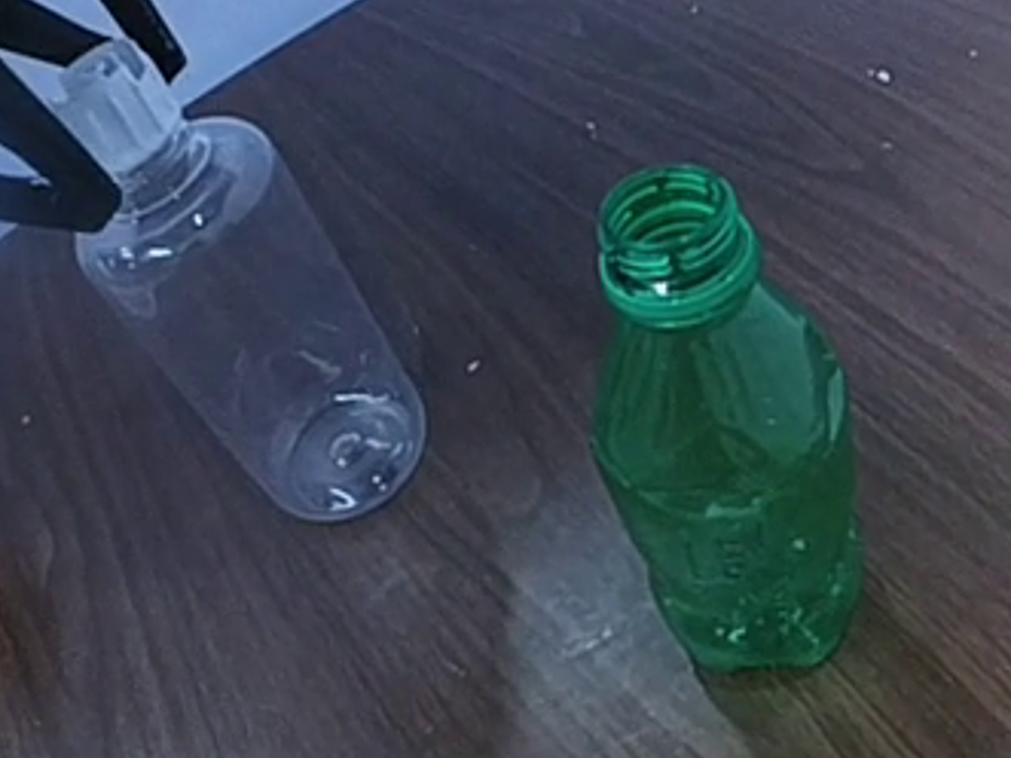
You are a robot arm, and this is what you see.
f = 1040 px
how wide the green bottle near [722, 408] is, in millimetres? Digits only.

55

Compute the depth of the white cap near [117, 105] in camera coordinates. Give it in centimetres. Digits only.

25.0

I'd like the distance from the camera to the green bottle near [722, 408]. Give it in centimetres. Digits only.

20.6

